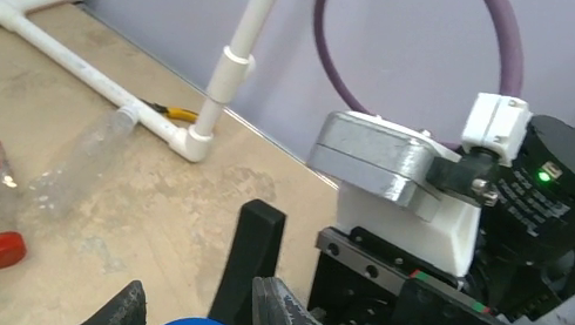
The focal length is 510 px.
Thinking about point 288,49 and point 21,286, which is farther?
point 288,49

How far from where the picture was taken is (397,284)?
8.11 inches

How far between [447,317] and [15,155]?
0.54 meters

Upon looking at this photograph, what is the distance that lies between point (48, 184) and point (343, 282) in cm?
41.9

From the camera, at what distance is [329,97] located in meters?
0.80

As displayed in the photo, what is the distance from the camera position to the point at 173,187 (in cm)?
64.5

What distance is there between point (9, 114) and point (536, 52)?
0.65m

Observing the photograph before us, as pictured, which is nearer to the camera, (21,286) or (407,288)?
(407,288)

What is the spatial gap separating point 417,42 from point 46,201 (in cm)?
51.0

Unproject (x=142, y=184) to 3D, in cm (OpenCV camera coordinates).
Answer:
(-18.4, 2.8, 62.6)

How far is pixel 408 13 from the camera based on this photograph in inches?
27.40

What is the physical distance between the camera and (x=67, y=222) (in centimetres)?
53.8

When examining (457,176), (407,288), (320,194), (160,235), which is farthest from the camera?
(320,194)

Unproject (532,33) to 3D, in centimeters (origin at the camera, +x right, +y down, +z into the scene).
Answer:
(28.9, -15.2, 64.6)

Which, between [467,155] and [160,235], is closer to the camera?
[467,155]

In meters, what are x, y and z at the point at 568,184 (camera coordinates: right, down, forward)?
(0.123, 0.010, 0.236)

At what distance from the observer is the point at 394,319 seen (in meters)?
0.20

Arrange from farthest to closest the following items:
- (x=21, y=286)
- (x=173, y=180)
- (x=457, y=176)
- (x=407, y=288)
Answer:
(x=173, y=180) → (x=21, y=286) → (x=407, y=288) → (x=457, y=176)

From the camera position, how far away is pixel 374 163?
6.97 inches

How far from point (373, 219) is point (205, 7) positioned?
687mm

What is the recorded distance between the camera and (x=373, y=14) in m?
0.72

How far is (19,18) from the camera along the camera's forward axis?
713mm

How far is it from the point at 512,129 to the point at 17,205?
1.570ft
